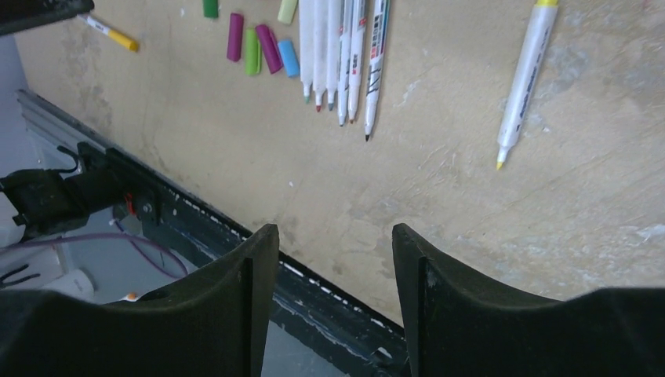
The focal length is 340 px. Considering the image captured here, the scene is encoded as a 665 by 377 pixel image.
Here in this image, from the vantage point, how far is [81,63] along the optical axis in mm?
485

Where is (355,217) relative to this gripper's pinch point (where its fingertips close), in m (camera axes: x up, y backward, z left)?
(-0.008, -0.189, -0.018)

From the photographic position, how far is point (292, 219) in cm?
38.6

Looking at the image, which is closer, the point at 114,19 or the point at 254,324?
the point at 254,324

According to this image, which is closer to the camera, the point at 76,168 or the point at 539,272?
the point at 539,272

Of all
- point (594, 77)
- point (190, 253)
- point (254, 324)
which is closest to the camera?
point (254, 324)

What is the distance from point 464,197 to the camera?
0.274 meters

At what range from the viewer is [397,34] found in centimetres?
25.2

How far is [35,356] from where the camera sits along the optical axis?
0.111ft

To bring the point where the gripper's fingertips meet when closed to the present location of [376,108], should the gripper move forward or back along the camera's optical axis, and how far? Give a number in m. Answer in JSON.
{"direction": "forward", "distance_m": 0.133}

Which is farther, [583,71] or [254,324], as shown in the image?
[583,71]

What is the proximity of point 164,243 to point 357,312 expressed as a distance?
0.351 meters

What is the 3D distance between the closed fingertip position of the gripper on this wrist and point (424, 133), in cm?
15.3

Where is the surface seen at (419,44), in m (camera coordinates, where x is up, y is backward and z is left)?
(0.109, -0.247, -0.060)

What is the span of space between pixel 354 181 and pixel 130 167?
15.08 inches

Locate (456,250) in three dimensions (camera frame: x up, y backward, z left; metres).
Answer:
(-0.050, -0.296, -0.103)

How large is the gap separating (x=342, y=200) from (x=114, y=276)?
2.094 feet

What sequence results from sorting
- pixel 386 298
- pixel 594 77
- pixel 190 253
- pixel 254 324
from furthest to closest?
pixel 190 253 > pixel 386 298 > pixel 594 77 > pixel 254 324

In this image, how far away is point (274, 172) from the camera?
37.1cm

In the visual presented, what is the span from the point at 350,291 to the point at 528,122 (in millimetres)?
251

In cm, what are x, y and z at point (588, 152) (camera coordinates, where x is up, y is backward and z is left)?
(2.6, -21.9, -16.4)

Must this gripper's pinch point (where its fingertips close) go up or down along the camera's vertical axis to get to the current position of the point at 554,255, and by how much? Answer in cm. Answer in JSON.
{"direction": "down", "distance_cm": 3.2}

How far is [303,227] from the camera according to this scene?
1.251 ft

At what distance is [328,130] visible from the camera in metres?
0.315

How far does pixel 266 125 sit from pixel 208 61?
0.313ft

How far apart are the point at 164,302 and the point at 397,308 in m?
0.324

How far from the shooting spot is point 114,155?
20.77 inches
